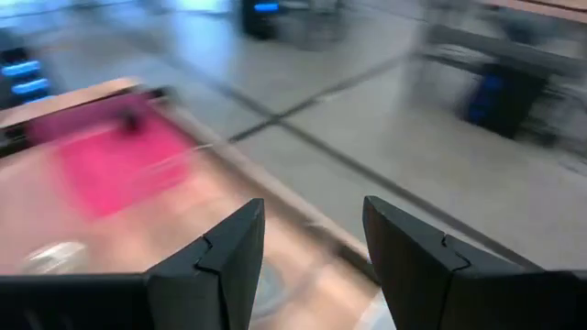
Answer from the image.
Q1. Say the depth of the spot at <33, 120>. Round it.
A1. Approximately 24 inches.

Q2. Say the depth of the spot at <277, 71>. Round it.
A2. Approximately 118 inches.

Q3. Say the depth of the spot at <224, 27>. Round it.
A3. Approximately 154 inches.

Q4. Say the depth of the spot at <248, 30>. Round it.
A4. Approximately 143 inches.

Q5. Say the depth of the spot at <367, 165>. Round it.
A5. Approximately 78 inches.

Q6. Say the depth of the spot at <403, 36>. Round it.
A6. Approximately 159 inches.

